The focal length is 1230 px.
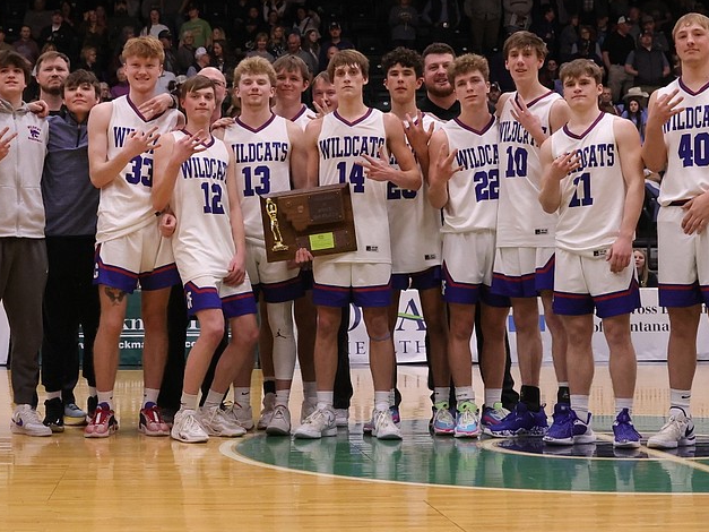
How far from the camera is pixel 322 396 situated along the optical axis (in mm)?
7197

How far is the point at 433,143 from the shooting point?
23.3ft

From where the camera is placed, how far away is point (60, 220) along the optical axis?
7566 millimetres

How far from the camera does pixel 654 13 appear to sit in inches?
872

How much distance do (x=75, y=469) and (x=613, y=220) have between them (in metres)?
3.13

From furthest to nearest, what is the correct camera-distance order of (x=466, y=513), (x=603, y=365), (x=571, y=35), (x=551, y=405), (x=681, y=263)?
(x=571, y=35) → (x=603, y=365) → (x=551, y=405) → (x=681, y=263) → (x=466, y=513)

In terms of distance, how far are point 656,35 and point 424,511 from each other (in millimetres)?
17473

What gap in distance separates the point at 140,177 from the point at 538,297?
2.42 meters

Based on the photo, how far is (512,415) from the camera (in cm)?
729

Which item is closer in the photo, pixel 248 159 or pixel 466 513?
pixel 466 513

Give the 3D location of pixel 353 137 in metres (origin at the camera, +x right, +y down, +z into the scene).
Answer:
(-0.01, -0.75, 7.17)

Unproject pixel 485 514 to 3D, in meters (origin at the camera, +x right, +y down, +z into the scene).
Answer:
(0.49, 0.94, 4.76)

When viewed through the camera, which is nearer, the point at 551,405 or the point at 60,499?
the point at 60,499

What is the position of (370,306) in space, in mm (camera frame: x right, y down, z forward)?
(88, 229, 7099)

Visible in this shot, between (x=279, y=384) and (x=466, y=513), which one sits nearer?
(x=466, y=513)

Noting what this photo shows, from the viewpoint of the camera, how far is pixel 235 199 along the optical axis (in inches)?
283

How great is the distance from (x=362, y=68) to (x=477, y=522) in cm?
334

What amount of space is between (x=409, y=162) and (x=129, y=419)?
2732 millimetres

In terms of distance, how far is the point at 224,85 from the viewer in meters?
7.54

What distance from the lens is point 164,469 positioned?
5.88m

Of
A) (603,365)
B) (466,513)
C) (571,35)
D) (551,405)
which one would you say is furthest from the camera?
(571,35)

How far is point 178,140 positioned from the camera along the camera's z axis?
22.6 feet

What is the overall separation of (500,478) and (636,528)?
1200 mm
